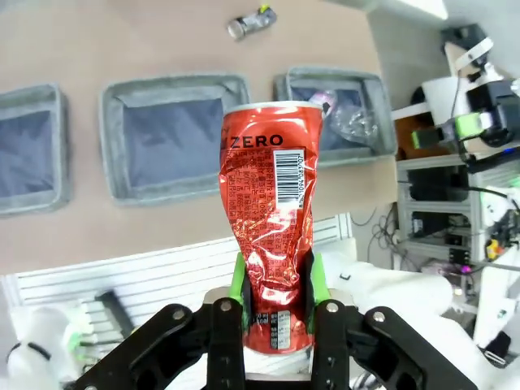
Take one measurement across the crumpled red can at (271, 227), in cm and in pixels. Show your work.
Actual size ≈ 3.8 cm
Endpoints: (230, 225), (312, 229)
Apparent size = √((312 − 230)² + (229 − 225)²) = 82 px
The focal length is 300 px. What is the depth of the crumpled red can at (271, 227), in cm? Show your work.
Distance from the camera = focal length × actual size / apparent size = 300 × 3.8 / 82 = 13.9 cm
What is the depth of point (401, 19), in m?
2.094
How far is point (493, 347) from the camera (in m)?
1.273
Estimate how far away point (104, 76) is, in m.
0.508
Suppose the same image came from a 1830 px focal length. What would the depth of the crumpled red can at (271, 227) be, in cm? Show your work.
Distance from the camera = focal length × actual size / apparent size = 1830 × 3.8 / 82 = 84.8 cm
